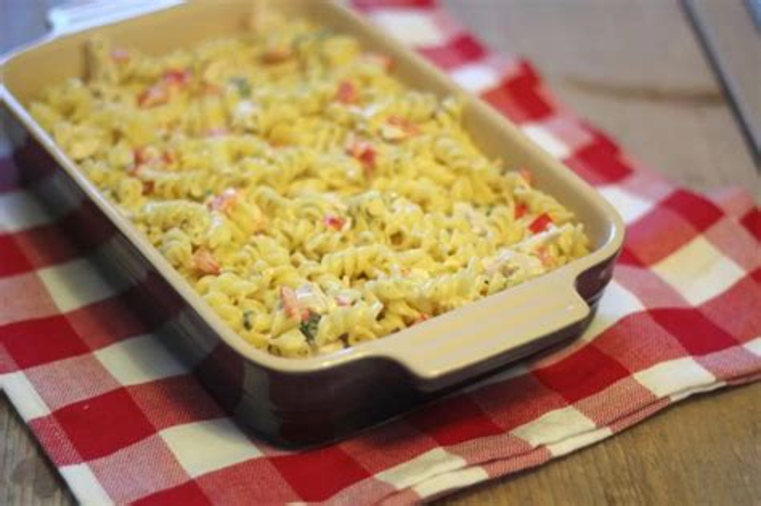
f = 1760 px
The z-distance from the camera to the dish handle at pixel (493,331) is 873 mm.
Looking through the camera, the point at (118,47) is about 1119 mm away.
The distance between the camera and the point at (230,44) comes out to 1144 mm.
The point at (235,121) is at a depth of 1064 mm.
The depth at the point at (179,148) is 1033 mm.
